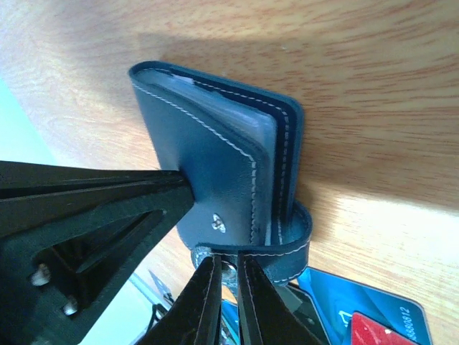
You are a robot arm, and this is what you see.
<question>Splitting the photo down the middle, which half would be safe to throw away if the red card located at <368, 332> is needed, right or left?
Options: right | left</question>
<answer>left</answer>
<question>A card covers exactly one half of the image, left or right. Which half must it be if the blue card located at <337, 296> is hidden?
Options: left | right</question>
<answer>right</answer>
